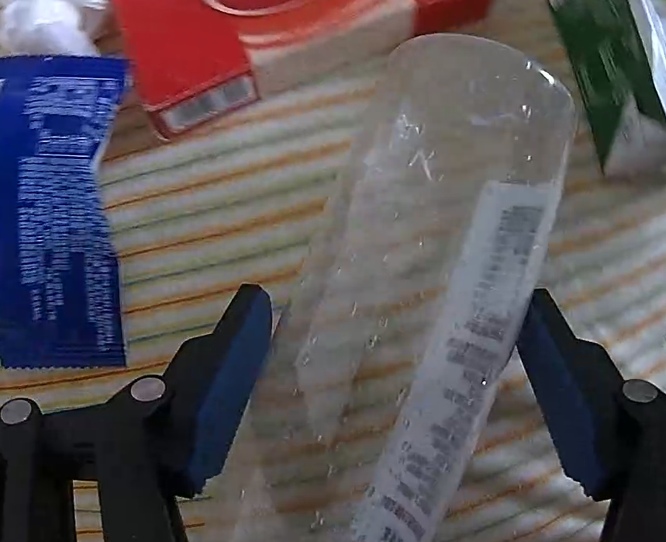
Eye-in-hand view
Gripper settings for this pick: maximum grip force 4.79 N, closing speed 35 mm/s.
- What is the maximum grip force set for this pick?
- The maximum grip force is set to 4.79 N.
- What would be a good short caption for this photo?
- Gripper reaching for an item on striped cloth
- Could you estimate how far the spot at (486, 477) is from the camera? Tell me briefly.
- That's 138 mm.
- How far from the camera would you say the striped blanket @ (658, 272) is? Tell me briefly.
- The camera is 148 mm from the striped blanket @ (658, 272).
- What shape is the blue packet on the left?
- It is a flat, roughly rectangular packet.
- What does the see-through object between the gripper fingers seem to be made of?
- Clear plastic
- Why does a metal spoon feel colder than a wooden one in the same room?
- Metal conducts heat away from your hand faster than wood does.
